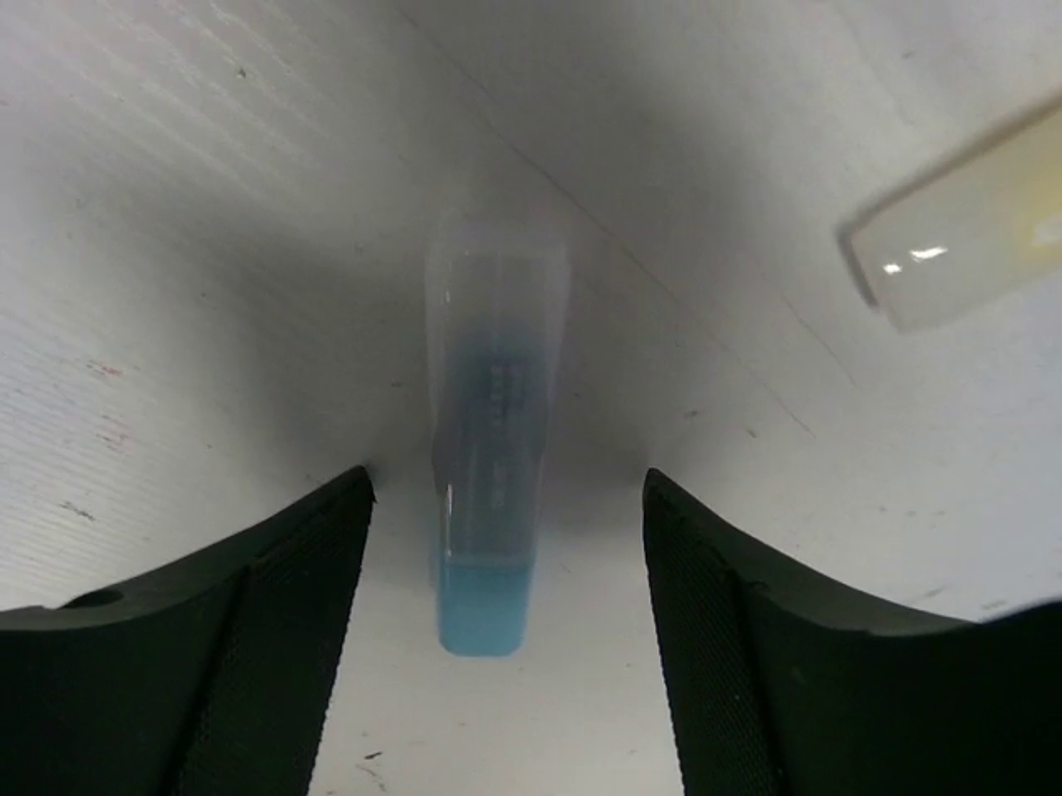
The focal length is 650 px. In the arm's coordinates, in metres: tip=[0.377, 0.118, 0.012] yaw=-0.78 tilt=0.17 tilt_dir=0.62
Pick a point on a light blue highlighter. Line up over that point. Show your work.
Light blue highlighter: pixel (493, 498)
Where the gripper would land: (504, 480)
Offset right in the picture ≈ -0.002 m
Offset up in the picture ≈ 0.011 m (measured in the arm's xy plane; from this camera angle, the point appears below the landing spot)
Picture right, in the arm's axes = (cos(yaw), sin(yaw)) = (cos(-0.78), sin(-0.78)) = (0.711, -0.703)
Picture up, in the arm's axes = (-sin(yaw), cos(yaw)) = (0.703, 0.711)
Move = offset right · picture right + offset up · picture up = -0.002 · (0.711, -0.703) + 0.011 · (0.703, 0.711) = (0.006, 0.009) m
Goal = tip + move = (0.377, 0.118) + (0.006, 0.009) = (0.383, 0.127) m
Length of the move = √(0.006² + 0.009²) = 0.011 m
Lined up before the move (within 0.02 m)? 0.011 < 0.02, so yes
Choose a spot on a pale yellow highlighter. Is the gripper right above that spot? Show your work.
Pale yellow highlighter: pixel (971, 241)
Where the gripper would land: (504, 480)
Offset right in the picture ≈ 0.079 m
Offset up in the picture ≈ 0.063 m
Picture right, in the arm's axes = (cos(yaw), sin(yaw)) = (cos(-0.78), sin(-0.78)) = (0.711, -0.703)
Picture up, in the arm's axes = (-sin(yaw), cos(yaw)) = (0.703, 0.711)
Move = offset right · picture right + offset up · picture up = 0.079 · (0.711, -0.703) + 0.063 · (0.703, 0.711) = (0.100, -0.011) m
Goal = tip + move = (0.377, 0.118) + (0.100, -0.011) = (0.477, 0.107) m
Length of the move = √(0.100² + (-0.011)²) = 0.101 m
Lined up (within 0.02 m)? 0.101 ≥ 0.02, so no
